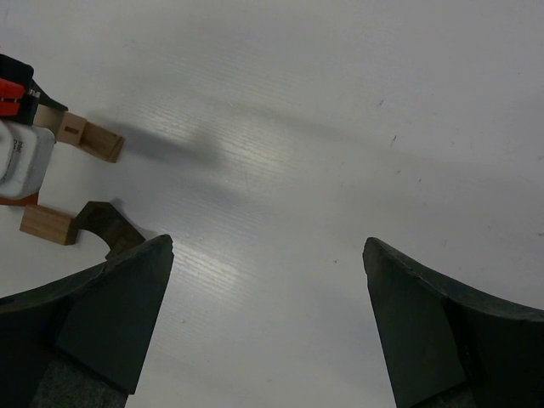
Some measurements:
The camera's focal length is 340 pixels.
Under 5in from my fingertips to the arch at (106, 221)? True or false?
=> false
